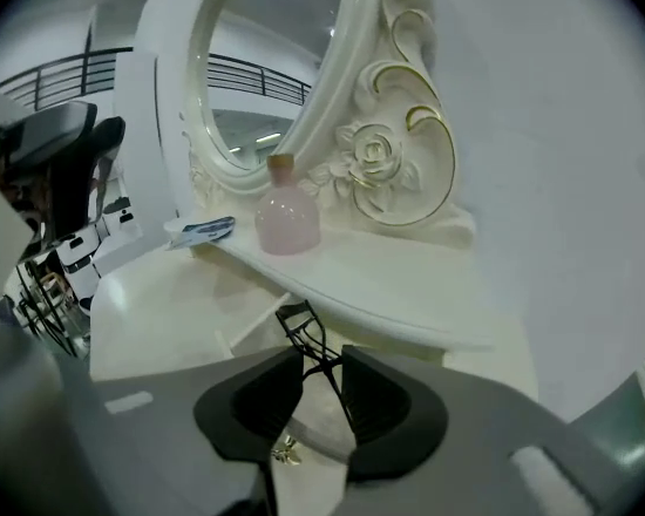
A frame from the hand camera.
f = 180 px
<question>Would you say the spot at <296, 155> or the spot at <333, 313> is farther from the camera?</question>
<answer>The spot at <296, 155>.</answer>
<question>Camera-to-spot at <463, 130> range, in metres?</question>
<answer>~0.132 m.</answer>
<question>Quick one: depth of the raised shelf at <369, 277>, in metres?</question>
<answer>~0.150 m.</answer>
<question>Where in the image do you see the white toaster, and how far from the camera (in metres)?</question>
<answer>There isn't a white toaster in this view.</answer>
